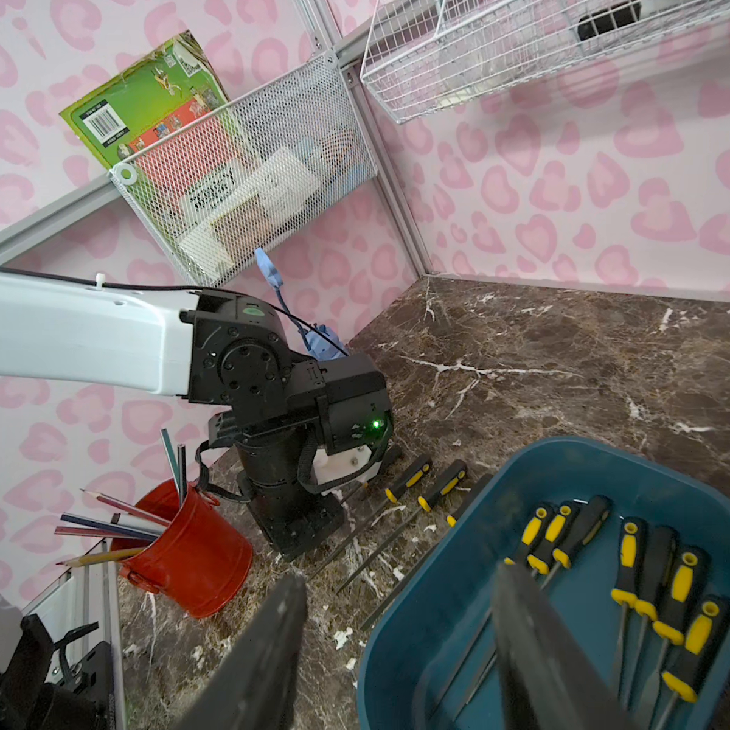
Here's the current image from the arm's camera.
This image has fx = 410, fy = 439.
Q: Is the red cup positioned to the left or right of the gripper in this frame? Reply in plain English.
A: Left for the red cup.
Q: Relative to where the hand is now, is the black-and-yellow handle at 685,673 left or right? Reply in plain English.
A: Looks like right.
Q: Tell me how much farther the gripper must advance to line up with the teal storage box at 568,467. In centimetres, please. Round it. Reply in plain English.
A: The teal storage box: 21 centimeters.
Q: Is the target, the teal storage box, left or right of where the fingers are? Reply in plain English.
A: From what I can see, right.
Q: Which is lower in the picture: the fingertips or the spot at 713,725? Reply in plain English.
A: In the picture, the spot at 713,725 appears lower than the fingertips.
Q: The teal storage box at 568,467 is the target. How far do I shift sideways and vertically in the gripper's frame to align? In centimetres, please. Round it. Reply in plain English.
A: It's 15 centimeters right and 14 centimeters down in the gripper's frame.
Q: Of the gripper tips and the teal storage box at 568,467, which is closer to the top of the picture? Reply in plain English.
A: The teal storage box at 568,467 is nearer the top of the picture than the gripper tips.
